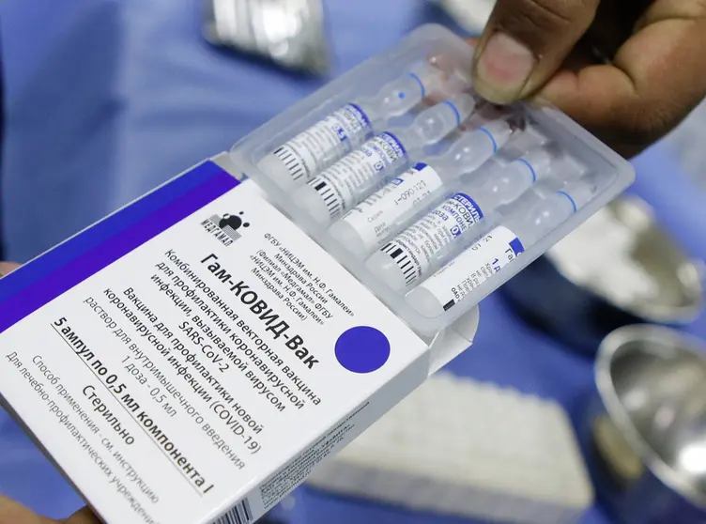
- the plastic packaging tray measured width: 8 cm
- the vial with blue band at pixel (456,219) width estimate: 1 cm
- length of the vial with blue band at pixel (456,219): 6 cm
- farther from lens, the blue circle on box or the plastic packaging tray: the plastic packaging tray
